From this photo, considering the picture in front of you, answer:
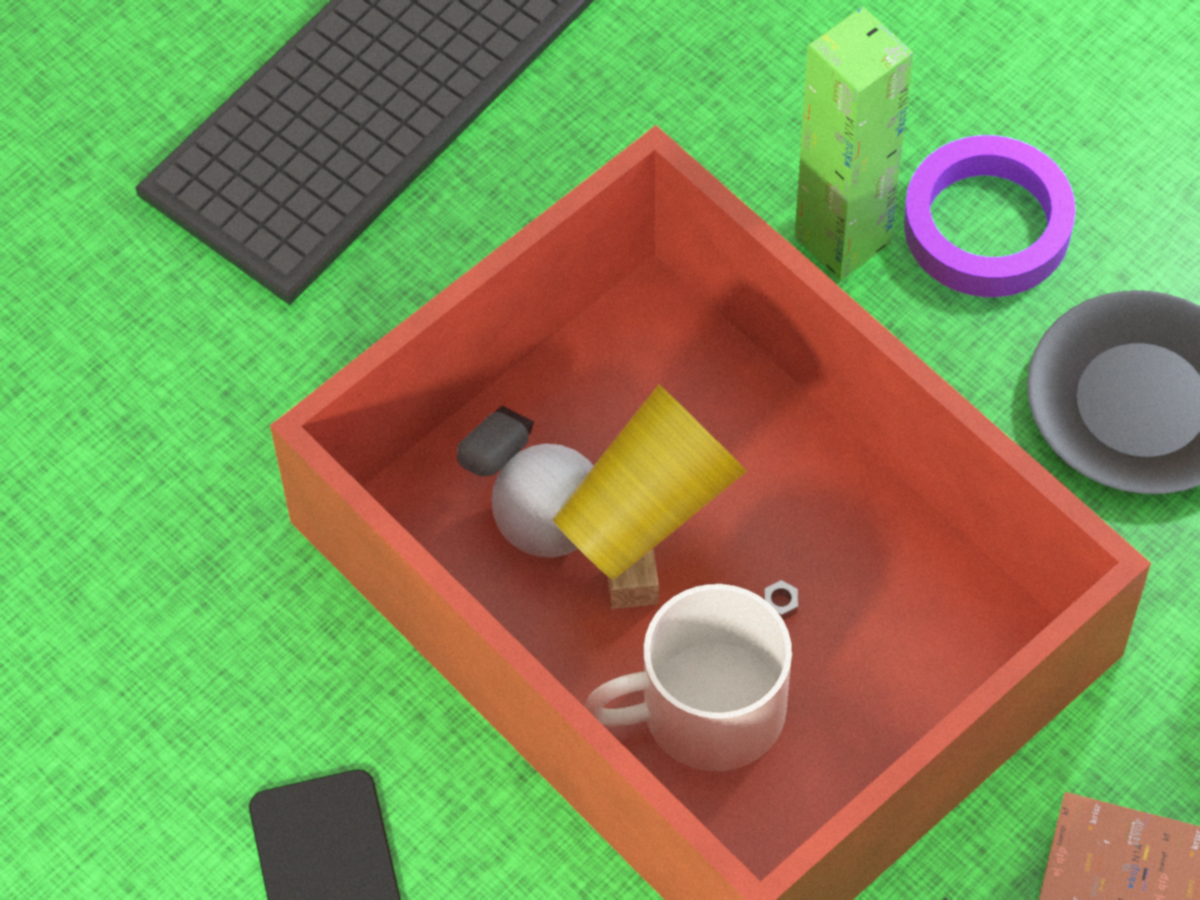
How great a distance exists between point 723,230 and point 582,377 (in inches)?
5.35

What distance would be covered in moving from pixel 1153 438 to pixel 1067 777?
22.9 centimetres

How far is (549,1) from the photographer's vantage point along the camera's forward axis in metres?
2.11

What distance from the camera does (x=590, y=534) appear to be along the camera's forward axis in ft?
6.03

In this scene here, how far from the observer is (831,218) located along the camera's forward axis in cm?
197.7

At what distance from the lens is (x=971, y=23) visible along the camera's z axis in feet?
6.95

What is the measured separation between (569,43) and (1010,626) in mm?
497

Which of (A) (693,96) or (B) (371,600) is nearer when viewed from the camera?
(B) (371,600)

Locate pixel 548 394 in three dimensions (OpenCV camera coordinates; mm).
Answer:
(-31, -34, 1985)

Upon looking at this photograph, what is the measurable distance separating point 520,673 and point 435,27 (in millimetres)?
521

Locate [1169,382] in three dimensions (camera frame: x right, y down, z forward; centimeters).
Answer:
(34.7, -4.1, 198.1)

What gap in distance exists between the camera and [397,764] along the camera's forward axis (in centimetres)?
187.2

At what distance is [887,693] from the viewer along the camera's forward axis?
1.89 metres

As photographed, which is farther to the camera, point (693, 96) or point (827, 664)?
point (693, 96)

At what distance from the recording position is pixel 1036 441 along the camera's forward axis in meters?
1.97

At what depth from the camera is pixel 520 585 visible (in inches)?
75.69
